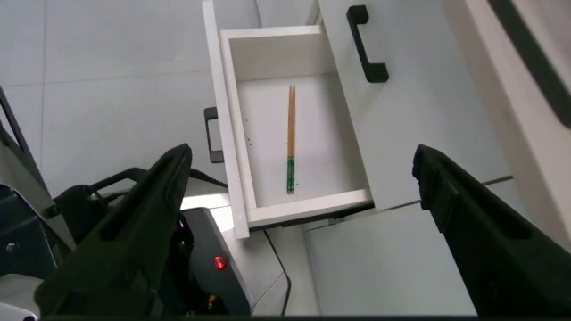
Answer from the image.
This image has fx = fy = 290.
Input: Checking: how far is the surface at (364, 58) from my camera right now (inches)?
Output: It's 13in away.
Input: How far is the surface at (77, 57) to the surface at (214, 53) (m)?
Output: My estimate is 0.84m.
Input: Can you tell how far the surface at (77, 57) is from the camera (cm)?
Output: Looks like 98cm.
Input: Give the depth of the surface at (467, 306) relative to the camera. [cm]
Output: That's 25cm.
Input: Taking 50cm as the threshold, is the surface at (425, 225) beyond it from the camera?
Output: nope
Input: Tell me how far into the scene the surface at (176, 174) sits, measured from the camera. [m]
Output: Around 0.10m.
